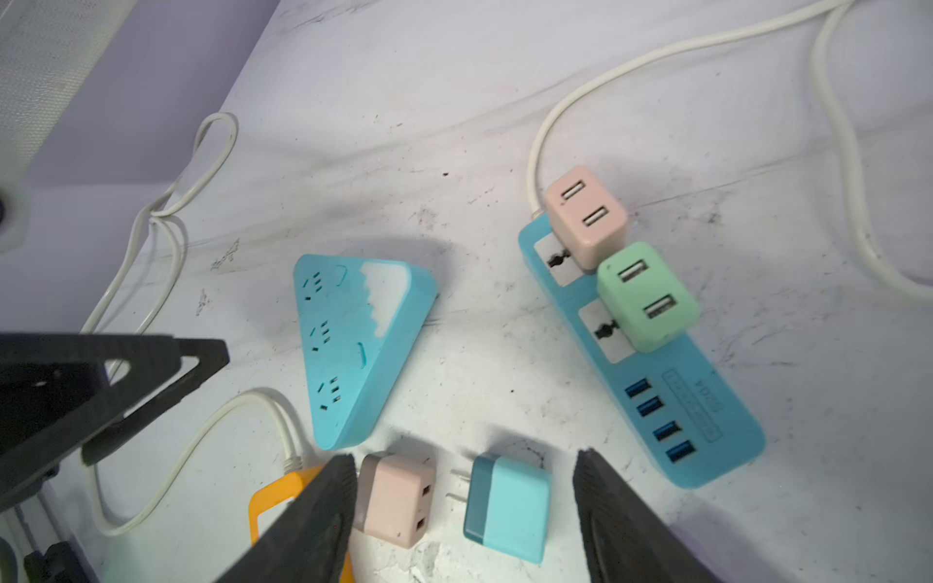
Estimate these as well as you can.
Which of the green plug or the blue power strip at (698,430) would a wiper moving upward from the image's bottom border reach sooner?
the blue power strip
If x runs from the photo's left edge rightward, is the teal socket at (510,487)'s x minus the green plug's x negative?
yes
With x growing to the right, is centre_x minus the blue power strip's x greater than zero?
no
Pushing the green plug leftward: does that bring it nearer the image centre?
yes
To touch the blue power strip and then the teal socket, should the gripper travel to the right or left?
left
